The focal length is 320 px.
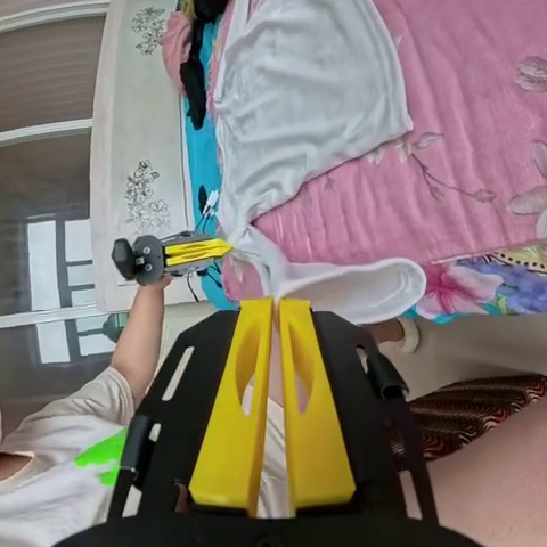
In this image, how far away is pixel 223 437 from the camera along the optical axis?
0.218 feet

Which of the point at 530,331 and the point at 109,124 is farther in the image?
the point at 109,124

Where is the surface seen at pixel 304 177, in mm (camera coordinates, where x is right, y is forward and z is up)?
(41, 406, 125)

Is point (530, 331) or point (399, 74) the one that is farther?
point (530, 331)

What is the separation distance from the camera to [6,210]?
1.247 metres

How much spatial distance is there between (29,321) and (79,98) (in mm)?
1152

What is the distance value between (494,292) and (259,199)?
41.6 centimetres

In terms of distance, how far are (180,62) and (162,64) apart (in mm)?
394

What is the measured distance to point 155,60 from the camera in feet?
4.506

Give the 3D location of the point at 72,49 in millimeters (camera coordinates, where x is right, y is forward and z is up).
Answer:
(-1145, 1392, 1327)

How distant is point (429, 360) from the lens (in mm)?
940

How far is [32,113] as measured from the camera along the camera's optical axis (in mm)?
1300

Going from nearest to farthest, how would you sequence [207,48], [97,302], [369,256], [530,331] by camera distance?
1. [369,256]
2. [530,331]
3. [207,48]
4. [97,302]

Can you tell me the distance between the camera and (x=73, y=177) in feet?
4.451

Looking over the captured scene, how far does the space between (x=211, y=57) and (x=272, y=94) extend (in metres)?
0.734

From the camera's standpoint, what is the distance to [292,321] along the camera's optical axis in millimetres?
108

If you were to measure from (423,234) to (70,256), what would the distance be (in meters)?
1.520

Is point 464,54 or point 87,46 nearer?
point 464,54

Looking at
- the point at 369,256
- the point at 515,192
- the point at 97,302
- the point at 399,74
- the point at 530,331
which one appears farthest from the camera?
the point at 97,302

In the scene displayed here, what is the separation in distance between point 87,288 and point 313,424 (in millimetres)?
1535

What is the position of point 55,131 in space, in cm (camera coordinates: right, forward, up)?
(-108.4, 131.3, 73.5)

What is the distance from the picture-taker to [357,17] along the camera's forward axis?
0.888 feet

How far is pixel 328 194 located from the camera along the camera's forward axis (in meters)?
0.372
